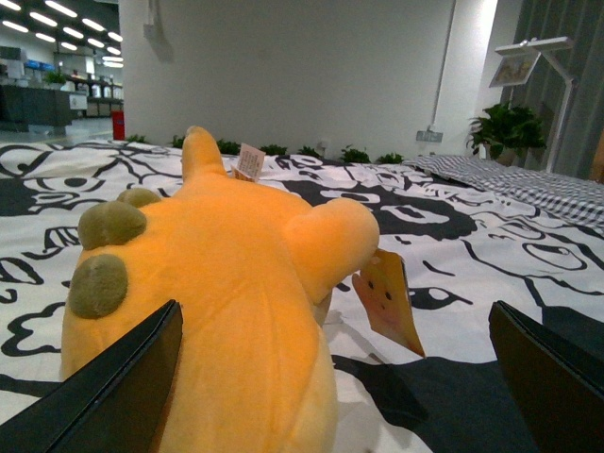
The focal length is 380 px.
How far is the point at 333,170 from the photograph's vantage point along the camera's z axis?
1.07 meters

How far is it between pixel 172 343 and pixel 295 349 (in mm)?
48

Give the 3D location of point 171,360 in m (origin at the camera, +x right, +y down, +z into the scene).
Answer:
(-0.032, 0.032, 0.092)

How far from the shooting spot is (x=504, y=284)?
1.272ft

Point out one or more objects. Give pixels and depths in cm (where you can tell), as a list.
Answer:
- orange paper tag [387,302]: 23.7 cm
- plush [216,302]: 12.3 cm
- grey checked cloth [528,184]: 97.5 cm
- lamp [552,44]

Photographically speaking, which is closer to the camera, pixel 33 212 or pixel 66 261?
pixel 66 261

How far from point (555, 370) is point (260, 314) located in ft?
0.28

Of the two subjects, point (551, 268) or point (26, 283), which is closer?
point (26, 283)

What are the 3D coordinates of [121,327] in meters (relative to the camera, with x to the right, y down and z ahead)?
(-0.050, 0.027, 0.104)

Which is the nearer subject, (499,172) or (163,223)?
(163,223)

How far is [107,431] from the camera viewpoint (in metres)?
0.07

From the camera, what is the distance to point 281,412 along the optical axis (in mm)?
110

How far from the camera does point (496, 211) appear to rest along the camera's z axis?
2.456ft

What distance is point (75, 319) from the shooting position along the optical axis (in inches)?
4.23

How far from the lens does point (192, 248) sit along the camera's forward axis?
0.14m

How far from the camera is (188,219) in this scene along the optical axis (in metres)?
0.15

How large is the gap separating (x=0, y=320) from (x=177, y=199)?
0.615 feet

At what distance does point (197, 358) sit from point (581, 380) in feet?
0.30
